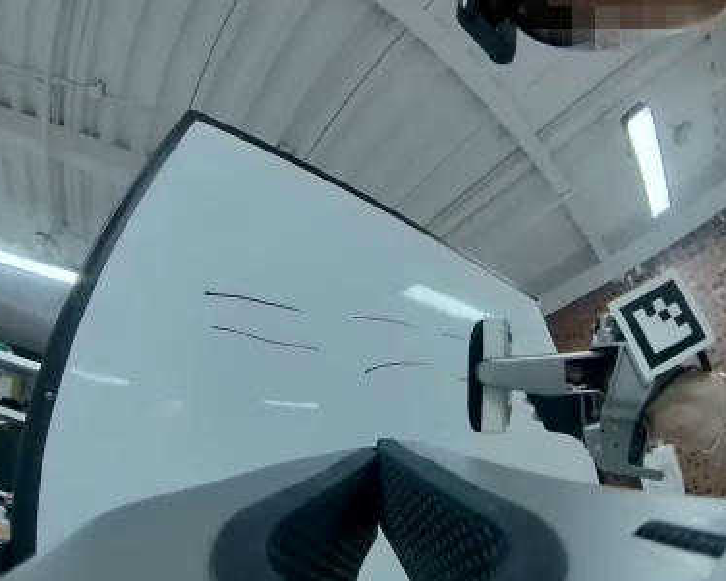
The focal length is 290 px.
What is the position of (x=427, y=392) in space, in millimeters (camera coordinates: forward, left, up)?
(390, -91, -145)

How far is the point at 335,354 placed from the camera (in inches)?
12.90

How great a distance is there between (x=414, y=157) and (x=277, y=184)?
1.19 metres

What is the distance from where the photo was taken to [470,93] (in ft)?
3.79

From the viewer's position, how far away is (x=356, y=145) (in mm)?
1335

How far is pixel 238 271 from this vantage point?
0.30 metres

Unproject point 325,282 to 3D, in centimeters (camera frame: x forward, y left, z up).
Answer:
(37.6, 4.9, 1.0)

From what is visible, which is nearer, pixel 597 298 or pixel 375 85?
pixel 375 85

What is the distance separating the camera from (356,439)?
0.937ft

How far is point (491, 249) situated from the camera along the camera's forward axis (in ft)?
6.58

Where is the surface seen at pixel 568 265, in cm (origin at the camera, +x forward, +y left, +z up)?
(221.9, -178.7, 24.0)

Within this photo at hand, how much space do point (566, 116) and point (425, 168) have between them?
0.81 m

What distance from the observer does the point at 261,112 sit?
1153mm

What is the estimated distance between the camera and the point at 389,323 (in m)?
0.41

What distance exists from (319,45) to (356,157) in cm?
53.9

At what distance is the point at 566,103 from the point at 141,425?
187.7cm

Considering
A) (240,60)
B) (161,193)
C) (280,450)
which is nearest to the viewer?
(280,450)

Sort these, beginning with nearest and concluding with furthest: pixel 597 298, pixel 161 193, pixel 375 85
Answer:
1. pixel 161 193
2. pixel 375 85
3. pixel 597 298

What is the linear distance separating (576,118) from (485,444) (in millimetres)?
1702

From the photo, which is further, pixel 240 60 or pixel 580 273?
pixel 580 273

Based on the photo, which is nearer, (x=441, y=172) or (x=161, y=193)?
(x=161, y=193)

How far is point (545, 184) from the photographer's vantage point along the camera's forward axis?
5.118ft

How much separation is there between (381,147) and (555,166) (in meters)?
1.04
